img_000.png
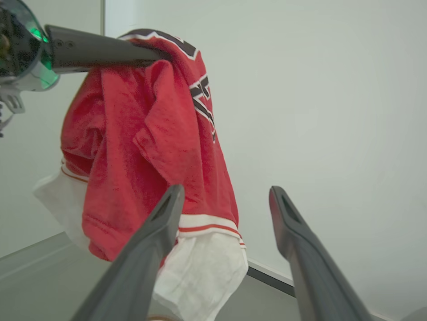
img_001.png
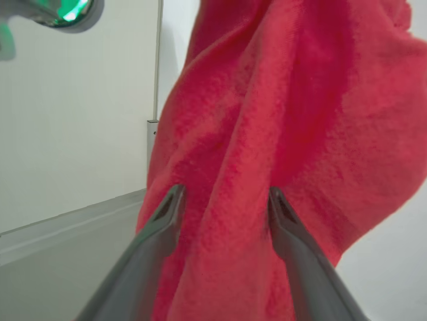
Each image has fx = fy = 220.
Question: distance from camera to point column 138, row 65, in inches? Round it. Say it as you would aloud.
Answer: twenty-four inches

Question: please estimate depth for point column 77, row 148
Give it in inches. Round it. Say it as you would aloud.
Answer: twenty-one inches

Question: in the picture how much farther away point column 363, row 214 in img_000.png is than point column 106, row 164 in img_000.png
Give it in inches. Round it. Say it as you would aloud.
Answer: sixteen inches

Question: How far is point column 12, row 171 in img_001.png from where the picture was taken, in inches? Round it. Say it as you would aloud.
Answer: eighteen inches

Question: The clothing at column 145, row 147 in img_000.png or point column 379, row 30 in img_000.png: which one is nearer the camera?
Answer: the clothing at column 145, row 147 in img_000.png

